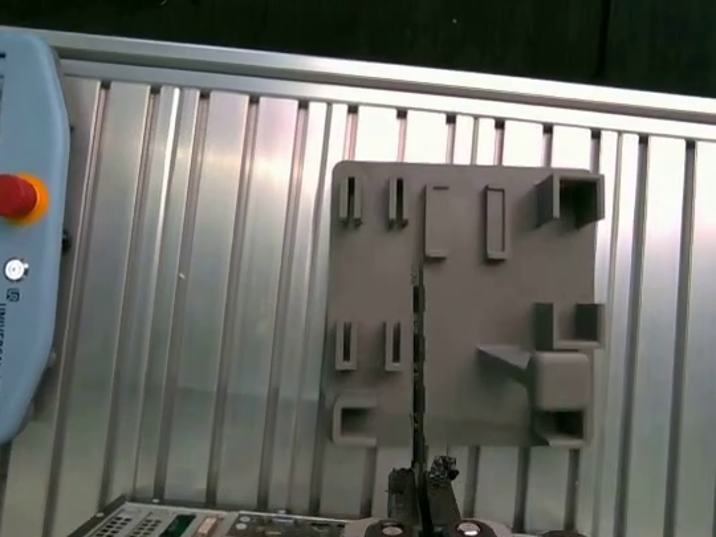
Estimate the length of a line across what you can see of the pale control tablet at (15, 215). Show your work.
True size ≈ 28.4 cm
Edge pixels: (15, 33), (15, 434)
Apparent size = 434 - 33 = 401 px
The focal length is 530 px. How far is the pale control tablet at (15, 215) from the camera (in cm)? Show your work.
Distance from the camera = focal length · true size / apparent size = 530 · 28.4 / 401 = 37.5 cm
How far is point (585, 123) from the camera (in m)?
0.42
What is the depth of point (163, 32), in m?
1.24
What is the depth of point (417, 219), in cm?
40.6
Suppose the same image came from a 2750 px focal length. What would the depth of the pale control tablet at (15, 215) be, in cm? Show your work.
Distance from the camera = focal length · true size / apparent size = 2750 · 28.4 / 401 = 194.8 cm
